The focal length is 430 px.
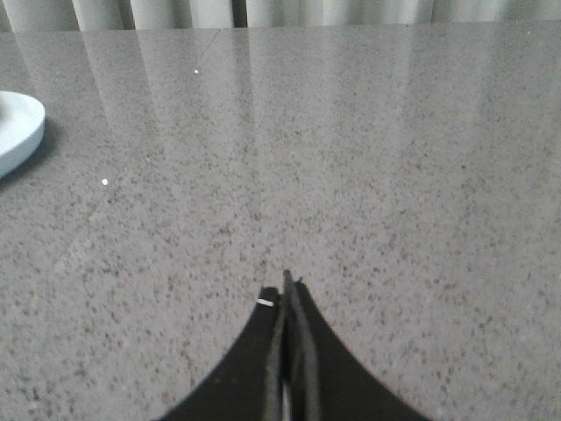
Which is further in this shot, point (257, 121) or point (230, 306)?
point (257, 121)

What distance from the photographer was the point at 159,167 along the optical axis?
1.007 ft

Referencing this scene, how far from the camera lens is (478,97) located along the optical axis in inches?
15.39

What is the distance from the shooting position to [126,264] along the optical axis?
225mm

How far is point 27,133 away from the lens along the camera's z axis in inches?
13.28

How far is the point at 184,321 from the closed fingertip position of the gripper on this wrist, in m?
0.09

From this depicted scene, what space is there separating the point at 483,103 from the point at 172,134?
26.9cm

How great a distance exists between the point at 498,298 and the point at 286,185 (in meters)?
0.14

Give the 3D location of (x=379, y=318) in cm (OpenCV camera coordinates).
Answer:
(4.5, 5.2, 19.0)

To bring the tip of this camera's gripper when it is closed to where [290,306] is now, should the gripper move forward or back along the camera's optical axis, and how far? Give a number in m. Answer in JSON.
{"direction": "back", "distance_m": 0.018}

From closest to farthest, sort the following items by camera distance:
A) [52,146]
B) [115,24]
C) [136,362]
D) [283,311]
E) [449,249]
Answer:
1. [283,311]
2. [136,362]
3. [449,249]
4. [52,146]
5. [115,24]

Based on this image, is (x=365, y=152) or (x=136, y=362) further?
(x=365, y=152)

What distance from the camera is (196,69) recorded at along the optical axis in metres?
0.49

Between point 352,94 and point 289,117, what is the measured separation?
0.252 feet

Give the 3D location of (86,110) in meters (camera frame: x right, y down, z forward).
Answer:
(-0.177, -0.083, 0.402)

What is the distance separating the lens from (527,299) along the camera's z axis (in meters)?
0.20

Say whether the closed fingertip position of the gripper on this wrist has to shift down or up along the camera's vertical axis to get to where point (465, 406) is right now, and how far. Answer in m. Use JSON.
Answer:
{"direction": "down", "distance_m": 0.042}

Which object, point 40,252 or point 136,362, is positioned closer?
point 136,362

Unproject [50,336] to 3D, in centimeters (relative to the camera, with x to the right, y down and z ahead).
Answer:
(-9.8, 5.9, 18.9)

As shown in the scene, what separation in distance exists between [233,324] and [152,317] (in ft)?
0.12

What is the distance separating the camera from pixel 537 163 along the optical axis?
0.29m

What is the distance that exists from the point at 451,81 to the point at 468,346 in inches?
12.71

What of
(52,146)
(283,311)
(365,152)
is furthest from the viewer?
(52,146)

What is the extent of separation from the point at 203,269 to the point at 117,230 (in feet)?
0.21

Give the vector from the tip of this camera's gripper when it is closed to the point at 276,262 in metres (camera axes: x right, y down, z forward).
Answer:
(-0.004, 0.000, 0.105)

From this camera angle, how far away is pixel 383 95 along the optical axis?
0.41 metres

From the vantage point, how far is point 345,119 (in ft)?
1.19
